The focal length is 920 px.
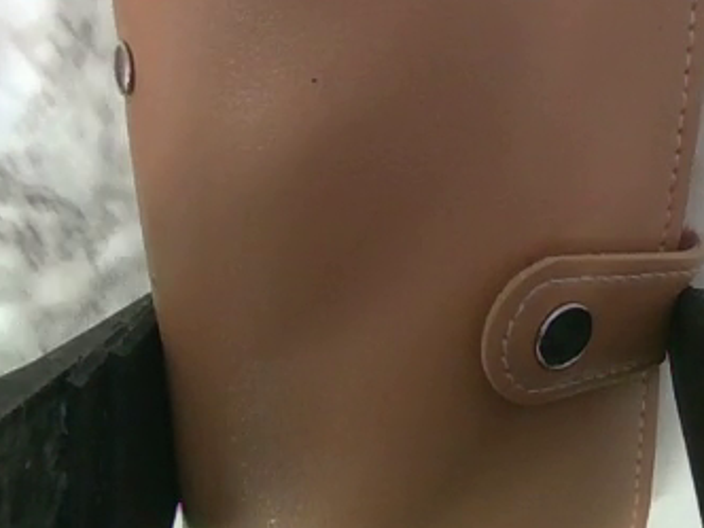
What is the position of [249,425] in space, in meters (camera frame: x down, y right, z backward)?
(0.020, -0.012, -0.118)

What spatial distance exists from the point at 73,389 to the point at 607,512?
81 mm

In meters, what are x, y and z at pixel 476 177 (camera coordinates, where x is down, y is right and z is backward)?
(-0.011, 0.015, -0.111)

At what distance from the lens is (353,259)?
4.34 inches

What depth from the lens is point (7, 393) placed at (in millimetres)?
105

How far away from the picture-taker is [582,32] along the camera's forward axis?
0.108m

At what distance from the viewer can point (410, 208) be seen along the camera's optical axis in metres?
0.110

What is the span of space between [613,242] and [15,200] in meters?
0.104

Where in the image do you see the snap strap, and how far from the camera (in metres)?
[584, 327], 0.124 metres

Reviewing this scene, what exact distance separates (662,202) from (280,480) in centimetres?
6.2

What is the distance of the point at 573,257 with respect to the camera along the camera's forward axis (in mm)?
119

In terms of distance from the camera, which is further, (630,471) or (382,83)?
(630,471)

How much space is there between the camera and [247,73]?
3.95 inches

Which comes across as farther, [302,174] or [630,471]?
[630,471]

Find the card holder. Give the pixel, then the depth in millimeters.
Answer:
[370,149], 105 millimeters

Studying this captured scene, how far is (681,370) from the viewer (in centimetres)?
13.6

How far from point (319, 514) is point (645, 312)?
0.052 meters

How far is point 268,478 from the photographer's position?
12.1 centimetres
